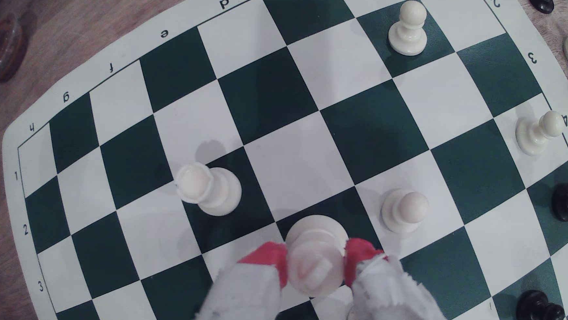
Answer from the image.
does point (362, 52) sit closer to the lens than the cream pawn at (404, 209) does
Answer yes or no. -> No.
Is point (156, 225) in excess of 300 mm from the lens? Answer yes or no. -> No.
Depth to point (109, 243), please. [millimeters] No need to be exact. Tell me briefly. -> The depth at point (109, 243) is 183 mm.
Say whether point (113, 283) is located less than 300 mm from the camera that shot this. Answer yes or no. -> Yes.
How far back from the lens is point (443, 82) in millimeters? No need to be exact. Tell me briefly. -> By my estimate, point (443, 82) is 172 mm from the camera.
